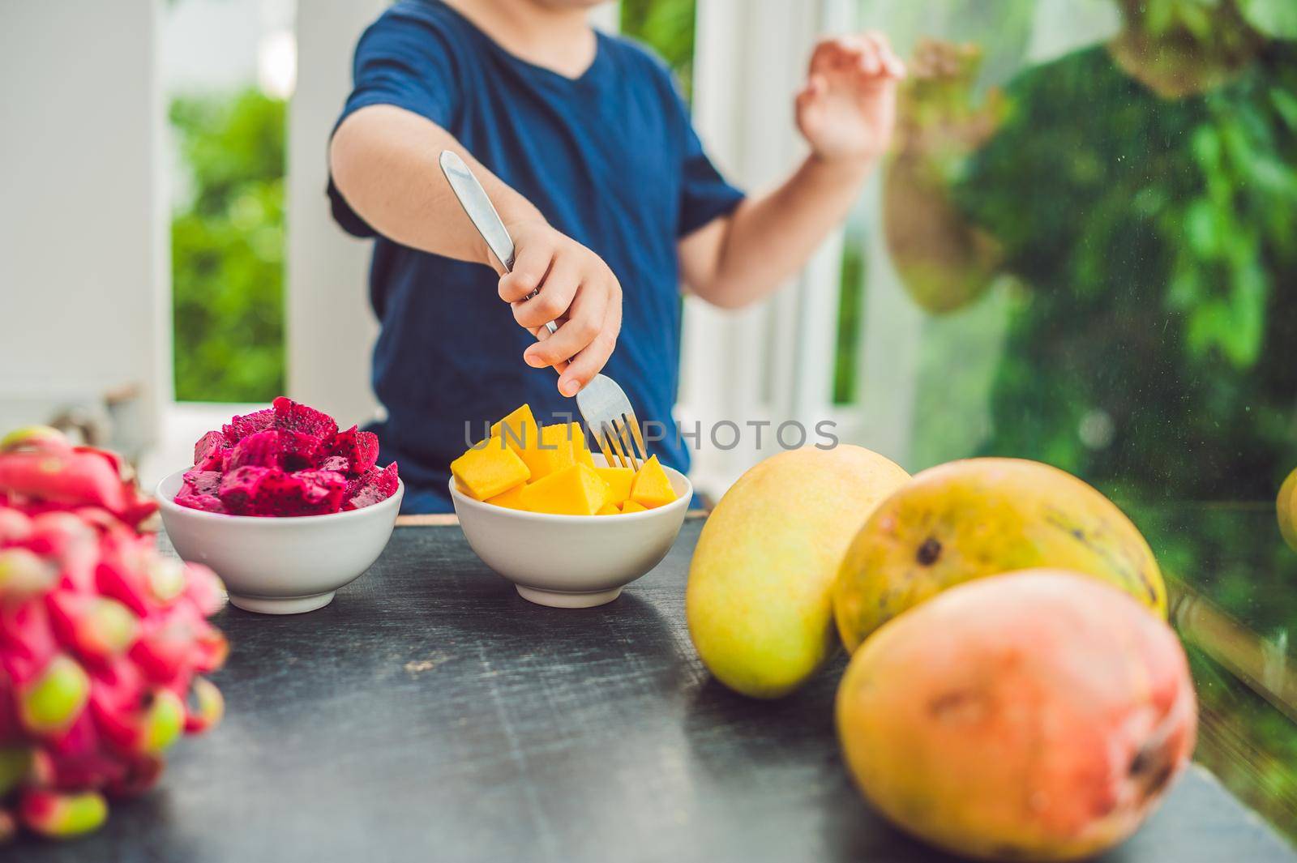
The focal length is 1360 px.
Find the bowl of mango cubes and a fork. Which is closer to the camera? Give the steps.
Bowl of mango cubes: at (564, 510), depth ≈ 62.4 cm
Fork: at (594, 394), depth ≈ 70.6 cm
Comparison: 62.4 < 70.6
Answer: bowl of mango cubes
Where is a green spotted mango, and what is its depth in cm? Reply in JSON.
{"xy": [986, 540], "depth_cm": 50.7}
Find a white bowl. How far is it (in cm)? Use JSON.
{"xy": [572, 547], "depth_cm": 61.6}
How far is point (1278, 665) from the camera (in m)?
0.698
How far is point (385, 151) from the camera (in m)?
0.790
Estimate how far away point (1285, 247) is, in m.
0.849
